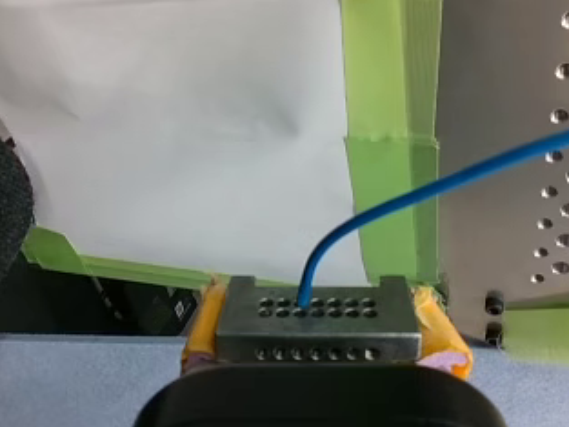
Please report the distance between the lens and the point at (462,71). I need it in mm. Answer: About 220 mm.
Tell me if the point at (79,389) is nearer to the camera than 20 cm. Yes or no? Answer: No.
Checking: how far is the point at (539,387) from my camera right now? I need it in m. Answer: About 0.350 m.
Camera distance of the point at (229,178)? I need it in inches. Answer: About 12.5 in.
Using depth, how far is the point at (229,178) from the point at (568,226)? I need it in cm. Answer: About 17.9 cm.
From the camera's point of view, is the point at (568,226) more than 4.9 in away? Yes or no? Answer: Yes.
